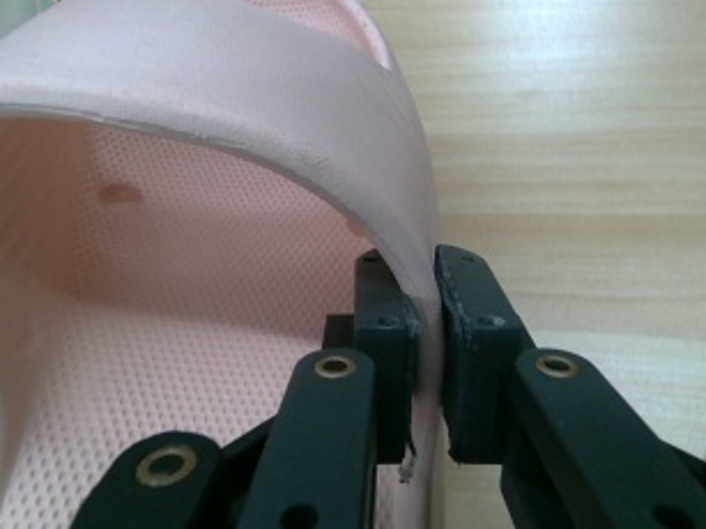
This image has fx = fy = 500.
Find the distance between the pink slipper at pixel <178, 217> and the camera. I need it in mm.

The depth is 177 mm.

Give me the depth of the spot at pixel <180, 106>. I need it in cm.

I'd say 7.3 cm.

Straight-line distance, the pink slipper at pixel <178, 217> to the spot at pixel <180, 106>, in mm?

About 110 mm apart.

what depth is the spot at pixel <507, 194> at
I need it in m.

Roughly 0.199 m from the viewpoint.

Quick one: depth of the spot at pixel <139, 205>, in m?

0.177 m from the camera.

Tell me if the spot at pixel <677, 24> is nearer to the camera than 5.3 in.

No

